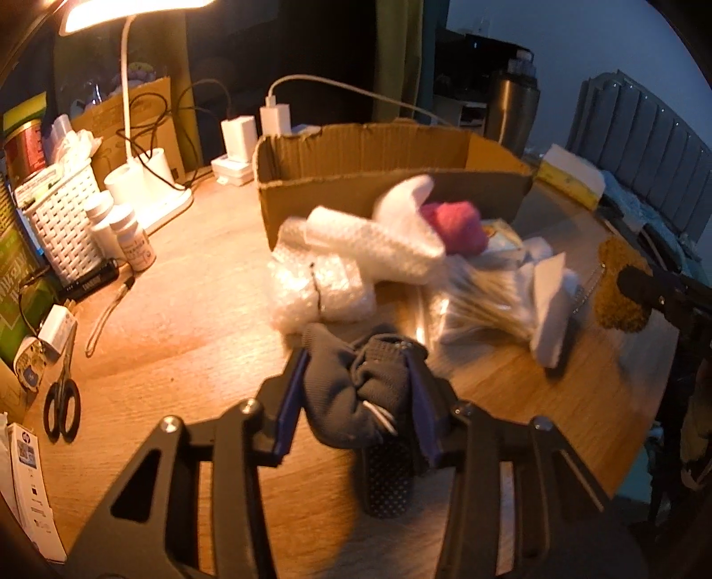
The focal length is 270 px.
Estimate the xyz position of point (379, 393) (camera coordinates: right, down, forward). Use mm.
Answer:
(9, 39, 96)

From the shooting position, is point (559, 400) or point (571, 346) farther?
point (571, 346)

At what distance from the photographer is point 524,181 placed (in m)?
0.211

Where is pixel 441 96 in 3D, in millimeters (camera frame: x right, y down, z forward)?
(382, -841, 936)

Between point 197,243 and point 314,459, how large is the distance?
8.74 inches

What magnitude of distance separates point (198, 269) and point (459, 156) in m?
0.333

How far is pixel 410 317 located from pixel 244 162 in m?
0.282

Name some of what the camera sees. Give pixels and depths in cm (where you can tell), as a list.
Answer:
- open cardboard box (378,161): 29.8 cm
- pink fuzzy ball (454,223): 16.3 cm
- lit desk lamp (125,89)

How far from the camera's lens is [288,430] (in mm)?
76

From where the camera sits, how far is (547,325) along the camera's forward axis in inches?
5.76

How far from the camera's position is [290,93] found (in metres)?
0.719

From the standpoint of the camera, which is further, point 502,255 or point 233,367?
point 502,255

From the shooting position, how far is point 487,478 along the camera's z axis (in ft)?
0.156

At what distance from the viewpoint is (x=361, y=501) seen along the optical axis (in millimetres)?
107

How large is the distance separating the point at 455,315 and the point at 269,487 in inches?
5.75

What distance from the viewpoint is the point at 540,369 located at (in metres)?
0.154

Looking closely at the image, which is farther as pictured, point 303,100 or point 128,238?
point 303,100

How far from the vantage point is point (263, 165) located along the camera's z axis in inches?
9.29
